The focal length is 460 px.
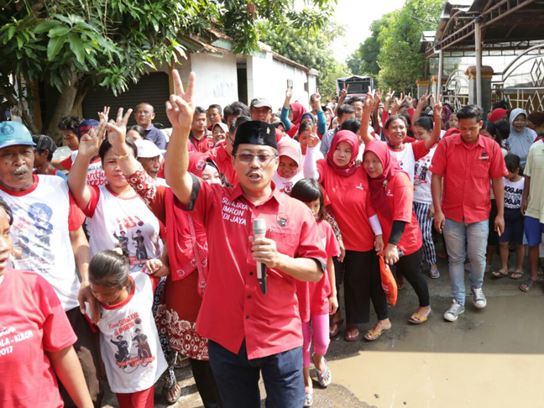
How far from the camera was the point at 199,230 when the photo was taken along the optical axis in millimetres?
2956

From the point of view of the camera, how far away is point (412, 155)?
15.8 feet

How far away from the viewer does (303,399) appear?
2190 millimetres

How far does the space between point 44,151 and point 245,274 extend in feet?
8.35

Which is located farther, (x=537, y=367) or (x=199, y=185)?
(x=537, y=367)

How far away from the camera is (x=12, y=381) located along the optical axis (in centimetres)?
175

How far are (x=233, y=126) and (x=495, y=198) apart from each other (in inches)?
106

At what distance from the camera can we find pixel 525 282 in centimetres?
506

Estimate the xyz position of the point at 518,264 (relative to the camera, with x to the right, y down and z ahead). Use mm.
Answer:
(2889, 704, 5326)

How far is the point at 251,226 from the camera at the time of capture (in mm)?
2079

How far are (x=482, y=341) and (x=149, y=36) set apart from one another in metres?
5.21

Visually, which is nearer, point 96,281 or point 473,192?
point 96,281

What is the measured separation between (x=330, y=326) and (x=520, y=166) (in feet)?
10.9

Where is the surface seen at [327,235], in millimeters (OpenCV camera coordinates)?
(409, 231, 3342)

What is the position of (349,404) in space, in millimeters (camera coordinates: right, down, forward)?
(561, 1447, 3295)

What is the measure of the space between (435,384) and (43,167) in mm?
3561

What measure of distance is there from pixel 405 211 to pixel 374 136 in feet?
5.23

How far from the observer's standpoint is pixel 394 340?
4141 mm

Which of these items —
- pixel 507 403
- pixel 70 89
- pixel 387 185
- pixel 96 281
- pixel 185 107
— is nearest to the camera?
pixel 185 107

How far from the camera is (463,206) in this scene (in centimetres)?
437

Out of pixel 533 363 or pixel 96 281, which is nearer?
pixel 96 281

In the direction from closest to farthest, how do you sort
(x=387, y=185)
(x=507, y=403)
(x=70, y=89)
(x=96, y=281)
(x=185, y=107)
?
1. (x=185, y=107)
2. (x=96, y=281)
3. (x=507, y=403)
4. (x=387, y=185)
5. (x=70, y=89)

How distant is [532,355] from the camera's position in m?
3.78
